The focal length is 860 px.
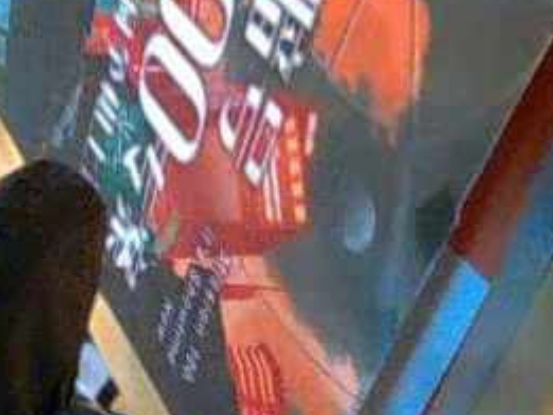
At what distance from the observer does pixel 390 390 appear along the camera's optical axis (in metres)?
0.113

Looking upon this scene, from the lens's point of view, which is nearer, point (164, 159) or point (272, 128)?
point (272, 128)

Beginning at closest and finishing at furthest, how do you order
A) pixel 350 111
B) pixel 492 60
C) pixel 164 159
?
1. pixel 492 60
2. pixel 350 111
3. pixel 164 159

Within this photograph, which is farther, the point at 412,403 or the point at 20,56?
the point at 20,56

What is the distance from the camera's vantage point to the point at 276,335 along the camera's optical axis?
12.8cm

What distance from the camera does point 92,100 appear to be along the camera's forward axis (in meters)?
0.175

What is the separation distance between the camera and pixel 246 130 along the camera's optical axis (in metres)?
0.127

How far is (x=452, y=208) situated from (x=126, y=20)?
0.290ft

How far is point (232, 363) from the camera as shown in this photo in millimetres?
139

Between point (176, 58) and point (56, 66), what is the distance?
0.056 metres

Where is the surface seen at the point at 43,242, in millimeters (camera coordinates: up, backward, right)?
(-3, -84, -23)

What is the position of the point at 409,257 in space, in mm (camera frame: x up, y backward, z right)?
(-6, -99, 15)

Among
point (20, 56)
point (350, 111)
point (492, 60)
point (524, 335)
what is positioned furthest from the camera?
point (20, 56)

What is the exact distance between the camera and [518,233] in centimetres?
9.3

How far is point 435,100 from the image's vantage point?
3.63 inches

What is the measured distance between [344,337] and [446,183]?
0.031m

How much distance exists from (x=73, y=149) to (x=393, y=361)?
0.102 metres

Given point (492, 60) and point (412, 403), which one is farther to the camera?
point (412, 403)

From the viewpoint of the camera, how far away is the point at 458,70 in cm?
8.9

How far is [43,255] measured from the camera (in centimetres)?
8.2

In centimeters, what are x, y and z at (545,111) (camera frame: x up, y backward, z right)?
(1.0, -8.4, 2.6)

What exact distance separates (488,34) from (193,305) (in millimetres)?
81

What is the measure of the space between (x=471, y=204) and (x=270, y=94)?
3.8cm
